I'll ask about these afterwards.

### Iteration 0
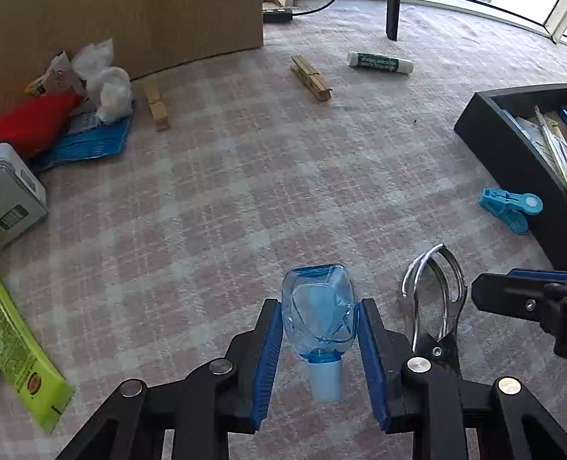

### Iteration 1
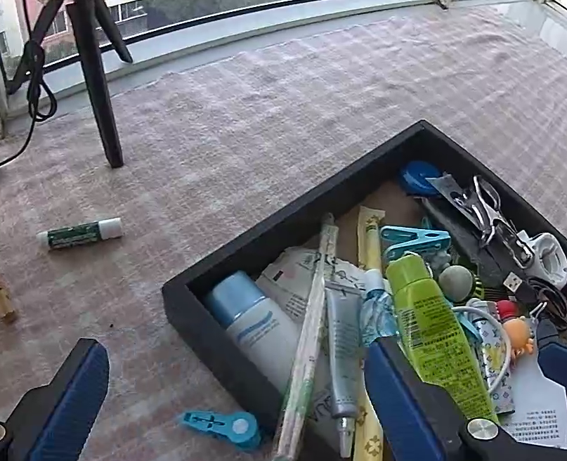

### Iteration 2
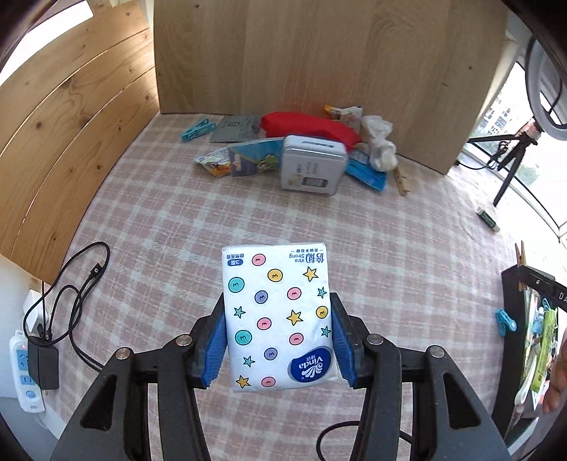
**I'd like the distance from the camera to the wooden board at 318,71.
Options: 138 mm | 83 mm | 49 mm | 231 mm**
231 mm

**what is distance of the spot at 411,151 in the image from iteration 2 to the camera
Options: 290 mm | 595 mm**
290 mm

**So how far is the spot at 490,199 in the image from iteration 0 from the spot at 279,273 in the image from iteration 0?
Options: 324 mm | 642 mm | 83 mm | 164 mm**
164 mm

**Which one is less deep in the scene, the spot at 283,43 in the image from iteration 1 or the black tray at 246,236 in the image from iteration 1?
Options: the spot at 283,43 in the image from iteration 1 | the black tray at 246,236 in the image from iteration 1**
the black tray at 246,236 in the image from iteration 1

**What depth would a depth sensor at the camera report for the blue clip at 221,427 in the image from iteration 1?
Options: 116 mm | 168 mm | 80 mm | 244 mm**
244 mm

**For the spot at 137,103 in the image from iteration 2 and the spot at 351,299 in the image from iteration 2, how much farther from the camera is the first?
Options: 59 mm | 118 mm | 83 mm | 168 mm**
59 mm

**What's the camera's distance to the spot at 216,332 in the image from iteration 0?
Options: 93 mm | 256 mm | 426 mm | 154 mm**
154 mm

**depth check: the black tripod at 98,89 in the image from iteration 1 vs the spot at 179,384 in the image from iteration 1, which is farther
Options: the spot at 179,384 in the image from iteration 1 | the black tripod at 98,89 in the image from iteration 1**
the black tripod at 98,89 in the image from iteration 1

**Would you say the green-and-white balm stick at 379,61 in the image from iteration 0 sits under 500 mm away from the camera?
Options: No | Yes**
Yes

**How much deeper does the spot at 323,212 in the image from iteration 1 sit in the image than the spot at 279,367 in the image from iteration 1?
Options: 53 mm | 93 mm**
93 mm

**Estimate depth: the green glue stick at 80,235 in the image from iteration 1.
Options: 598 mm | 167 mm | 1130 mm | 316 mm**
316 mm

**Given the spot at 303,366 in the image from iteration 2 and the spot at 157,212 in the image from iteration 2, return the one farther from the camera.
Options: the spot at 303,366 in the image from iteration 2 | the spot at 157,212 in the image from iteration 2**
the spot at 157,212 in the image from iteration 2

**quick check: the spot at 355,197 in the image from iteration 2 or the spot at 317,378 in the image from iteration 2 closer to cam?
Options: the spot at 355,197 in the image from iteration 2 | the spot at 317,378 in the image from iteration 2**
the spot at 317,378 in the image from iteration 2

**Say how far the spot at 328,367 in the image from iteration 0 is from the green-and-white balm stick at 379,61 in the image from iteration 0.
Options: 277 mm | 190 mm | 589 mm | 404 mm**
277 mm

